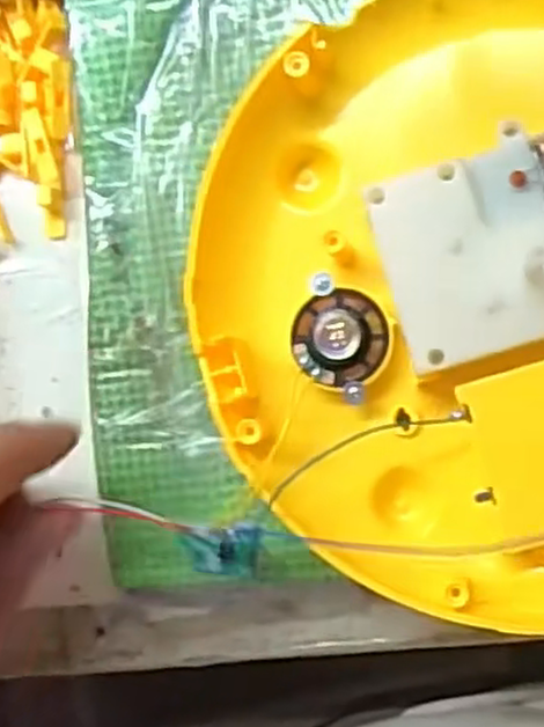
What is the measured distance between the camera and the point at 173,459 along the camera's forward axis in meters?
0.268

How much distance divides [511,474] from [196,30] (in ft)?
0.557

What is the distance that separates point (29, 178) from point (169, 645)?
0.163 metres

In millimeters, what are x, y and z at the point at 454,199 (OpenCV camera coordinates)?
(49, -44, 221)

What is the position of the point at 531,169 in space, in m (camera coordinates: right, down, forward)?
(0.069, -0.052, 0.219)

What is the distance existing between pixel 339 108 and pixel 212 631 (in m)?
0.174

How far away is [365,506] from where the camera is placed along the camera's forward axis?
0.810 ft

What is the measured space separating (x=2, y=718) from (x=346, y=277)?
65.0cm

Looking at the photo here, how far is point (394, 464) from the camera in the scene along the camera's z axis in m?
0.246

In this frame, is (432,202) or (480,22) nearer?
(432,202)

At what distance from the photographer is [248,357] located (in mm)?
252

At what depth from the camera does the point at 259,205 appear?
0.255 metres

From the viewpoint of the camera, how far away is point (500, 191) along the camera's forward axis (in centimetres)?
22.0

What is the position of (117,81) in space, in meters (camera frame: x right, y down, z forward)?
(-0.049, -0.091, 0.276)

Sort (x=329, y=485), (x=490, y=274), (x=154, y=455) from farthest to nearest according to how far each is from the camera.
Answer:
(x=154, y=455), (x=329, y=485), (x=490, y=274)

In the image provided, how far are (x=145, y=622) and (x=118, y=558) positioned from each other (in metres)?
0.030

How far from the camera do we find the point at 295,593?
27.7cm

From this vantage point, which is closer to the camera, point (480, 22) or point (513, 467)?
point (513, 467)

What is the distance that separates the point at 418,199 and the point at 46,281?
0.136 meters

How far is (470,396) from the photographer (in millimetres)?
227

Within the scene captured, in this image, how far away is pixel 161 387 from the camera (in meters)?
0.270

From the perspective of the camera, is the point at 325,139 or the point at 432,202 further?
the point at 325,139

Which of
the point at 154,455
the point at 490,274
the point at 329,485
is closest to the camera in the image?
the point at 490,274
